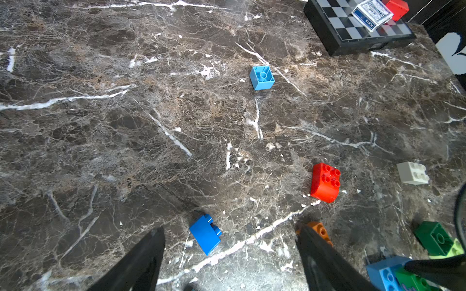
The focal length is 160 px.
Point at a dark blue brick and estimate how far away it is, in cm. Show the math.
Position in the image: (205, 234)
Edge pixels: (197, 220), (216, 246)
Size in the image = sqrt((216 - 197)^2 + (246 - 220)^2) = 32 px
Physical size: about 3.2 cm
Distance = focal length * physical size / size in the image = 160 * 3.2 / 32 = 16.0 cm
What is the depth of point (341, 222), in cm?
24.3
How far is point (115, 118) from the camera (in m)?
0.225
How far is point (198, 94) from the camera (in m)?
0.266
